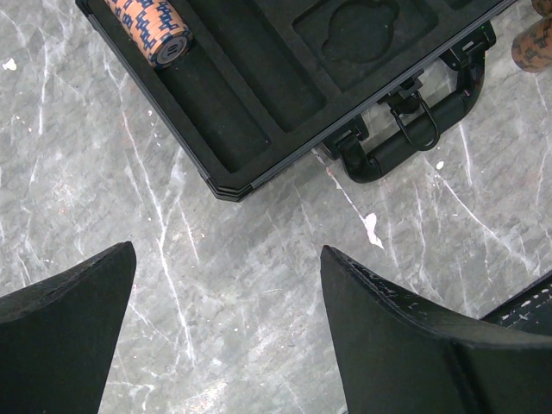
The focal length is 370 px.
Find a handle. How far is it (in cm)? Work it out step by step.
Pixel: (367, 167)
Edges: (347, 173), (483, 80)
Apparent span = √((483 - 347)² + (173 - 80)²) = 165 px
Real span ≈ 13.7 cm
Distance from the camera = focal length × real span / apparent span = 370 × 13.7 / 165 = 30.7 cm
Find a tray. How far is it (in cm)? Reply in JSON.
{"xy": [291, 64], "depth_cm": 29.3}
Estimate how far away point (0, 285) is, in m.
0.339
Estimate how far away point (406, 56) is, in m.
0.277
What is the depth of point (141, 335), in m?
0.337
